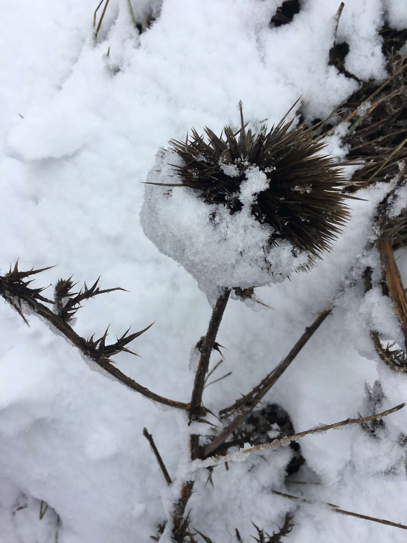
what depth is the thorny dried leaf at <77, 296> at
No need to be exact. Tell me briefly.

That's 93 millimeters.

How far away from the viewer does the dried stalk at <203, 367> sit? No need to be exact. Tell me briefly.

Close to 125 millimeters.

Between the dried stalk at <203, 367> and the thorny dried leaf at <77, 296>, what's the distance? No need to be exact. Tell me briefly.

Just about 49 millimeters.

